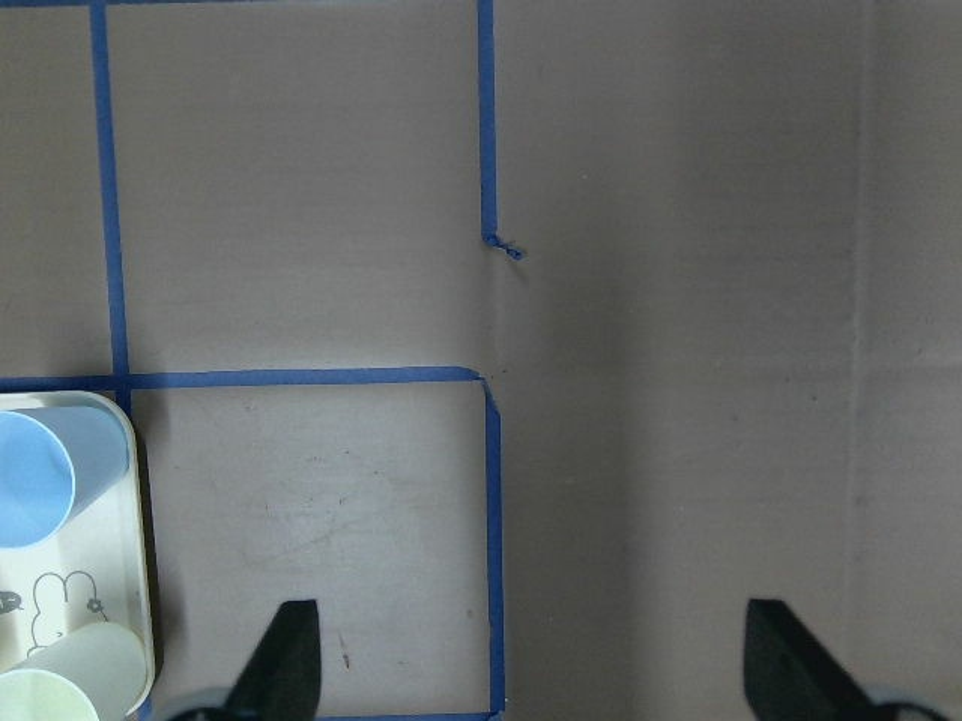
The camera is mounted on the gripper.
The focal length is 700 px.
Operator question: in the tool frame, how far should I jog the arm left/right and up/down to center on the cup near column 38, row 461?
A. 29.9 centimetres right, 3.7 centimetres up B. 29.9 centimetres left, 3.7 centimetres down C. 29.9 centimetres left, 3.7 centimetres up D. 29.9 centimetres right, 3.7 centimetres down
B. 29.9 centimetres left, 3.7 centimetres down
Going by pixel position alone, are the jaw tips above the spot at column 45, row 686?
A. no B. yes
B. yes
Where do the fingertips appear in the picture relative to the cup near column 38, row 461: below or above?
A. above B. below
B. below
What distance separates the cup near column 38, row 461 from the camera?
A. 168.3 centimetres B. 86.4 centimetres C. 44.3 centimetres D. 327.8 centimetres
C. 44.3 centimetres
